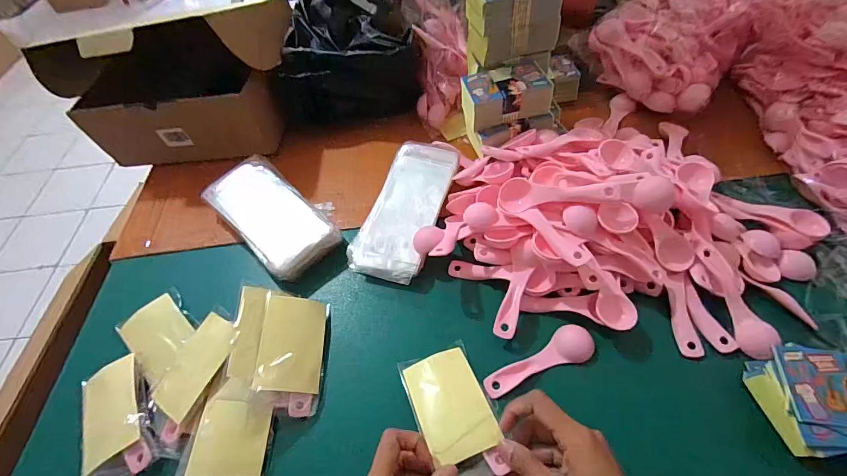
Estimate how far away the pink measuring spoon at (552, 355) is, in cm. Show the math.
Edge pixels: (482, 381), (592, 336)
Physical span across the line of sight ≈ 11.1 cm
Span in pixels = √((592 - 482)² + (381 - 336)²) = 119 px
Focal length ≈ 390 px
Distance = focal length · physical span / span in pixels = 390 · 11.1 / 119 = 36.4 cm
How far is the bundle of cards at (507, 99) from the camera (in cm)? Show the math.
Edge pixels: (472, 103), (552, 82)
Physical span across the line of sight ≈ 9.9 cm
Span in pixels = √((552 - 472)² + (103 - 82)²) = 83 px
Distance = focal length · physical span / span in pixels = 390 · 9.9 / 83 = 46.5 cm
